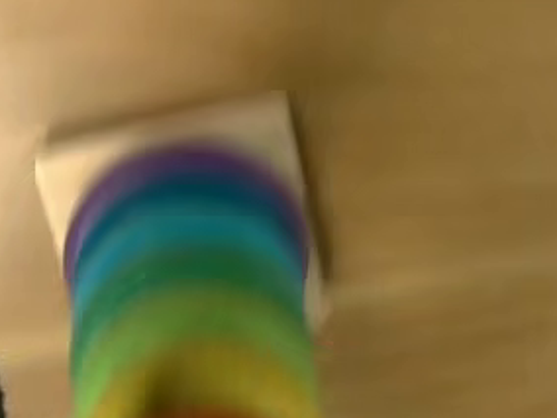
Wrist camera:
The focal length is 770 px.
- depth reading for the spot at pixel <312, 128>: 27 cm.
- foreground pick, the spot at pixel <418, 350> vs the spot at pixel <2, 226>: The spot at pixel <2, 226>.
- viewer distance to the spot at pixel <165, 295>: 17 cm.
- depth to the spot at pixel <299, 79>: 27 cm.
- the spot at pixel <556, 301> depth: 32 cm.
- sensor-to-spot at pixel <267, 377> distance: 15 cm.
